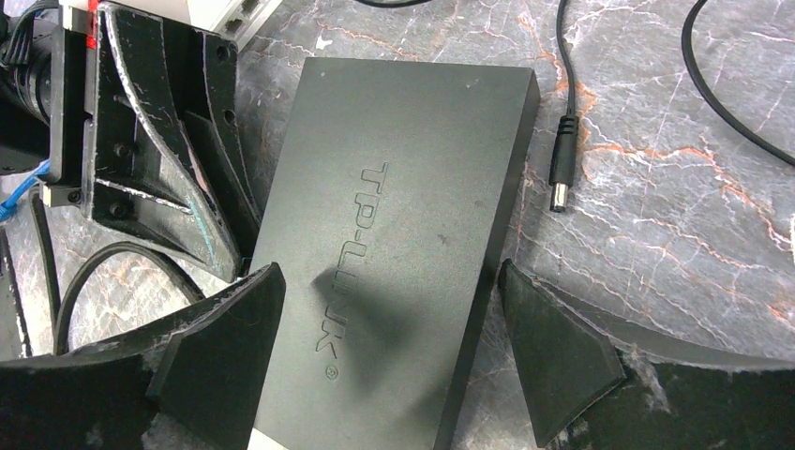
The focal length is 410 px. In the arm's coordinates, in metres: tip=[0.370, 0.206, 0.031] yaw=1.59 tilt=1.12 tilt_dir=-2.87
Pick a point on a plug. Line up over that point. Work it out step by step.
Plug: at (564, 154)
Going straight down, the gripper lands at: (391, 271)
Offset right in the image: about 0.061 m
Offset up in the image: about 0.040 m
Image right, in the arm's axes = (cos(yaw), sin(yaw)) = (cos(1.59), sin(1.59)) = (-0.019, 1.000)
Image up, in the arm's axes = (-sin(yaw), cos(yaw)) = (-1.000, -0.019)
Move = offset right * image right + offset up * image up = 0.061 * (-0.019, 1.000) + 0.040 * (-1.000, -0.019) = (-0.041, 0.060) m
Target = tip + move = (0.370, 0.206) + (-0.041, 0.060) = (0.329, 0.266) m
Distance to move = sqrt((-0.041)^2 + 0.060^2) = 0.073 m
Lined up to begin with (within 0.02 m)? 0.073 >= 0.02, so no
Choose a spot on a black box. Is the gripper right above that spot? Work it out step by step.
Black box: at (407, 141)
Going straight down, the gripper lands at: (391, 271)
Offset right in the image: about 0.008 m
Offset up in the image: about 0.048 m
Image right, in the arm's axes = (cos(yaw), sin(yaw)) = (cos(1.59), sin(1.59)) = (-0.019, 1.000)
Image up, in the arm's axes = (-sin(yaw), cos(yaw)) = (-1.000, -0.019)
Move = offset right * image right + offset up * image up = 0.008 * (-0.019, 1.000) + 0.048 * (-1.000, -0.019) = (-0.048, 0.007) m
Target = tip + move = (0.370, 0.206) + (-0.048, 0.007) = (0.322, 0.213) m
Distance to move = sqrt((-0.048)^2 + 0.007^2) = 0.049 m
Lined up (within 0.02 m)? 0.049 >= 0.02, so no
